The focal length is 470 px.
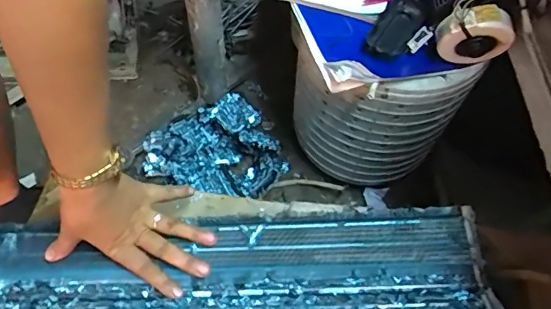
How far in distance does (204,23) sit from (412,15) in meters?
0.341

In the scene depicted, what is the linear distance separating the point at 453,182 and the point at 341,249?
1.455ft

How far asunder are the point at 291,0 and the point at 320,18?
0.056 meters

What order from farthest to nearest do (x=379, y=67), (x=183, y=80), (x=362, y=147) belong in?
(x=183, y=80)
(x=362, y=147)
(x=379, y=67)

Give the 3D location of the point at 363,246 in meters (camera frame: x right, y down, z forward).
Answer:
(0.086, 0.090, 0.490)

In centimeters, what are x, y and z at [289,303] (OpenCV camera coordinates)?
(1.2, 14.0, 46.6)

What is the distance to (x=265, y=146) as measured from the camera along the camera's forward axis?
35.82 inches

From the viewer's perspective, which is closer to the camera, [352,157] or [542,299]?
[542,299]

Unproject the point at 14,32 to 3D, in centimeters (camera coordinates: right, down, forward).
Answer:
(-18.0, -8.4, 30.7)

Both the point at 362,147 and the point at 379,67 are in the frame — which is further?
the point at 362,147

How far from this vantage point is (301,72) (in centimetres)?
80.7

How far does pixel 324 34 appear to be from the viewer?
0.669m

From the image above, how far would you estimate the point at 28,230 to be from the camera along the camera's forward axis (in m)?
0.513

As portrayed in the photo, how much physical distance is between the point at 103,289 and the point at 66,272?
0.146 feet

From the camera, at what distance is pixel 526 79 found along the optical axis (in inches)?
22.92

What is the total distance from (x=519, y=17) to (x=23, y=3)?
55.1 cm

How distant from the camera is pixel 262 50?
1177 millimetres

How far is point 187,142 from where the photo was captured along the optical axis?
3.084 feet

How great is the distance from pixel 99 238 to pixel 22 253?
10.3 cm

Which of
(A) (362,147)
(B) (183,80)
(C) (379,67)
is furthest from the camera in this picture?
(B) (183,80)

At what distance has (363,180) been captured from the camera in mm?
889

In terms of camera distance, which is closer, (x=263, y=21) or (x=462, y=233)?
(x=462, y=233)

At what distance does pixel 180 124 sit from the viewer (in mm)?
957
